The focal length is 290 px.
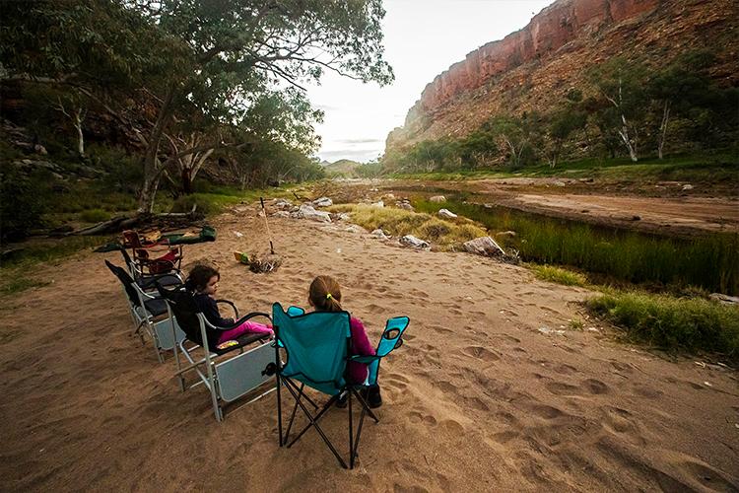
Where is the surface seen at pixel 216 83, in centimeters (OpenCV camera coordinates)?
(-498, -530, 930)

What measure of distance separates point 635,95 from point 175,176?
41.8m

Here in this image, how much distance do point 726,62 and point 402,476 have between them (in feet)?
192

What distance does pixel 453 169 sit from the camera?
59.1m

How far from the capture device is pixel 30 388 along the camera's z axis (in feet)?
9.39

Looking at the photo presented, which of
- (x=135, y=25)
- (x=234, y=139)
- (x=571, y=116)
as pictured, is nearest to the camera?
(x=135, y=25)

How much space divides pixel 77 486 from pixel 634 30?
301ft

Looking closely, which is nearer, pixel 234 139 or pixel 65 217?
pixel 65 217

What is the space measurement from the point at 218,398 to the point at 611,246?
29.2 ft

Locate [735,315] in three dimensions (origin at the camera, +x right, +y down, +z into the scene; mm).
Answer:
(4617, 864, 3607)

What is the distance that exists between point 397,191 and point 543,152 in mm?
26055

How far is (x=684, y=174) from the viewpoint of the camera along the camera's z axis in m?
18.3

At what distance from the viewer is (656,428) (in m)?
2.27

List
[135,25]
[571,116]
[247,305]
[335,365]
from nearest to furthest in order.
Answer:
[335,365], [247,305], [135,25], [571,116]

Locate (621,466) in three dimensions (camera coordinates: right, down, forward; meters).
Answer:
(1.74, 1.52, 1.98)

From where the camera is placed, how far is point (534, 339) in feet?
11.9

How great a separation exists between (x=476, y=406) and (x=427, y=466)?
78 centimetres

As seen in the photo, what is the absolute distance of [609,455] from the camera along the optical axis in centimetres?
206

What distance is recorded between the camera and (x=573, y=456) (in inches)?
80.8

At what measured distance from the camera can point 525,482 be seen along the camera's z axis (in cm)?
188

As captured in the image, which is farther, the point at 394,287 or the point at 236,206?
the point at 236,206

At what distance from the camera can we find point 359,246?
838 cm

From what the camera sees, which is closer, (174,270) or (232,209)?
(174,270)
